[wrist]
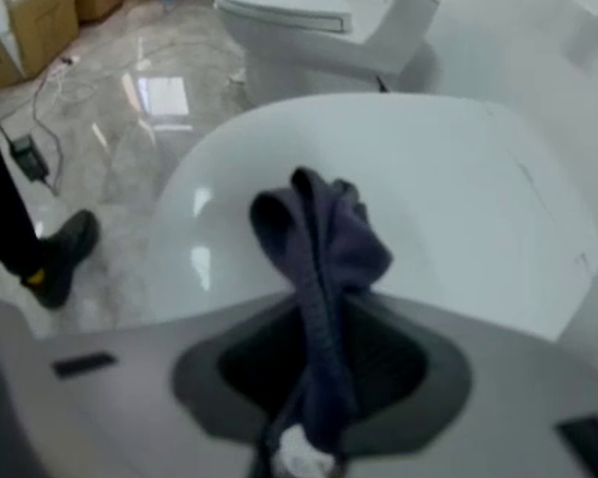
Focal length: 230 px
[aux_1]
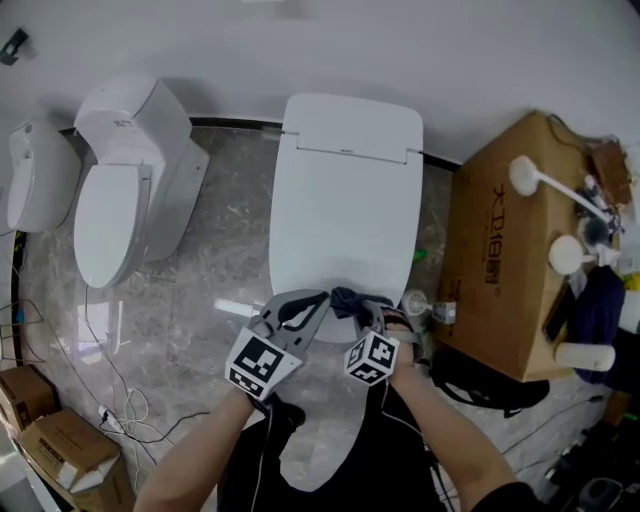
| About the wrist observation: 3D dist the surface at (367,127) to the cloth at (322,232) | 180mm |
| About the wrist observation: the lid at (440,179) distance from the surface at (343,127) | 125mm |
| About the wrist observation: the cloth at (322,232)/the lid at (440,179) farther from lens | The lid |
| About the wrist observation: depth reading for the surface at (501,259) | 193mm |
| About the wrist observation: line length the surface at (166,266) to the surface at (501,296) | 292mm |
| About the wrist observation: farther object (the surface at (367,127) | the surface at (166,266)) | The surface at (367,127) |
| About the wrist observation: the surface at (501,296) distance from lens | 180mm |
